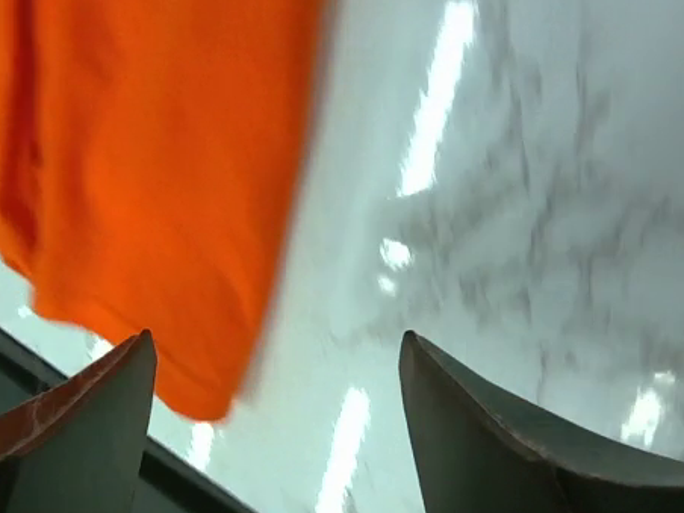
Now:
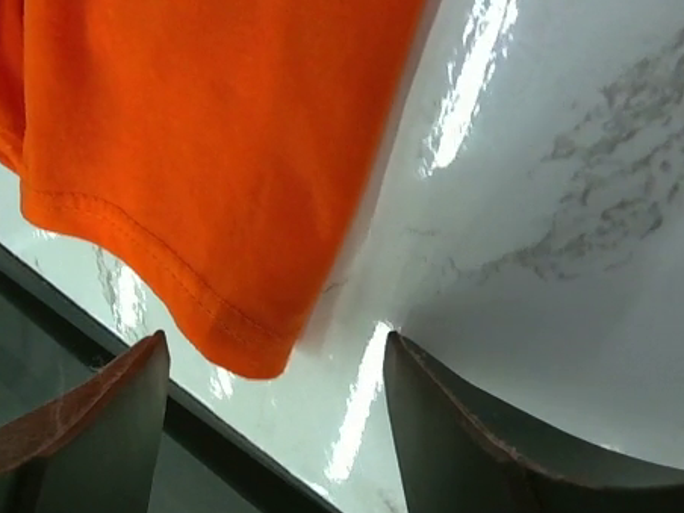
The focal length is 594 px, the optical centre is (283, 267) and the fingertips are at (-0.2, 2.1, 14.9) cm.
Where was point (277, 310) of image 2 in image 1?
[220, 374]
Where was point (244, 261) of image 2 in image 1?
[195, 342]
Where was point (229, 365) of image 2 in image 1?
[187, 412]
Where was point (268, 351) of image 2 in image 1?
[215, 401]
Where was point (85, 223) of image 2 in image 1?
[81, 314]
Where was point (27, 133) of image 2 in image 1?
[37, 248]
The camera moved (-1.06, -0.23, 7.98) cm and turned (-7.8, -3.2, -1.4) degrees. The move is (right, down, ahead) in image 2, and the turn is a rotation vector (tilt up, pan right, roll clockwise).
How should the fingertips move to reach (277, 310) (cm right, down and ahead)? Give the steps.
Match in image 1: (220, 374)
Lens distortion: small
With the camera's turn undone = (220, 374) rotated by (7.8, 3.2, 1.4) degrees = (253, 291)
Disparity in x = 253 - 277 = -24 px
Pixels from centre = 253 - 283 = -30 px
Depth = (focal length * move right - pixels from centre * move ahead) / disparity = (594 * (-1.06) - (-30) * 7.98) / (-24) = (-629.64 - (-239.4)) / (-24) = -390.24 / (-24) = 16.3 cm
Right of the camera = (x - centre x) * depth / focal length = (277 - 283) * 16.3 / 594 = -0.2 cm
Down from the camera = (y - centre y) * depth / focal length = (310 - 267) * 16.3 / 594 = 1.2 cm
Offset = (right, down, depth) - fingertips = (-0.2, 1.2, 16.3) - (-0.2, 2.1, 14.9) = (0.0, -0.9, 1.4) cm
Is that point where the fingertips would close? no
